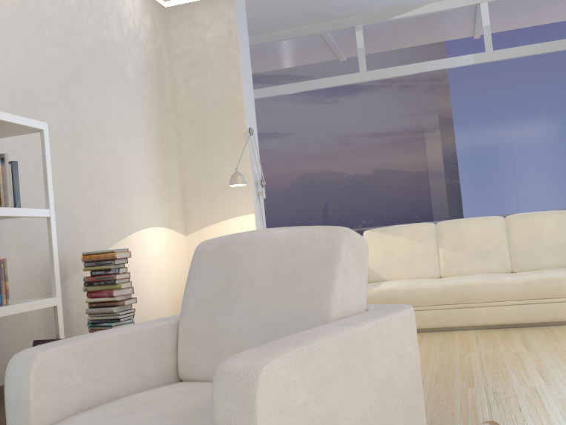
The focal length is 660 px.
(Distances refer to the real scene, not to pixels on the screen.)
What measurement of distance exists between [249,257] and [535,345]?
9.22 ft

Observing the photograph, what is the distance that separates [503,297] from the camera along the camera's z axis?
5.03 meters

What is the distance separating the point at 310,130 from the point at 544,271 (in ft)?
29.2

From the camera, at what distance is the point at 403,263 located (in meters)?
5.77

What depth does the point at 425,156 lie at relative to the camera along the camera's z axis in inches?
589

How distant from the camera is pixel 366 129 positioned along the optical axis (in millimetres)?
14332

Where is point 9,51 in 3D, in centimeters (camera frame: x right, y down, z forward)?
(-167, -98, 396)

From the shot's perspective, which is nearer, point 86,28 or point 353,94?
point 86,28

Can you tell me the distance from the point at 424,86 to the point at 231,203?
344 centimetres

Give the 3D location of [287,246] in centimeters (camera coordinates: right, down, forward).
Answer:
(1, 11, 209)

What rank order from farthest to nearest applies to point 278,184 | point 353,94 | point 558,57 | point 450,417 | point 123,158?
point 353,94 > point 278,184 > point 558,57 > point 123,158 > point 450,417

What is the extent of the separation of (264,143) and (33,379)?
11618mm

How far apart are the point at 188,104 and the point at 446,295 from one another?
9.80 feet

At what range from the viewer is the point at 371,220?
14.2 metres

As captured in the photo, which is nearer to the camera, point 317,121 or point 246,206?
point 246,206

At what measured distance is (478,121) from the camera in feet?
26.7

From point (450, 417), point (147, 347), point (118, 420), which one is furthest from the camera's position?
point (450, 417)

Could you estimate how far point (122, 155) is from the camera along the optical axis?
5236 millimetres

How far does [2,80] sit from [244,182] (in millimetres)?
2184

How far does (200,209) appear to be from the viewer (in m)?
6.27

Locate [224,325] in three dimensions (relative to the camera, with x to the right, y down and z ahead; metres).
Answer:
(-0.19, 0.36, 2.12)

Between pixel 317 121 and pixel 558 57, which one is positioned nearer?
pixel 558 57

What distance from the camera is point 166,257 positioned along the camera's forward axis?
5.84m
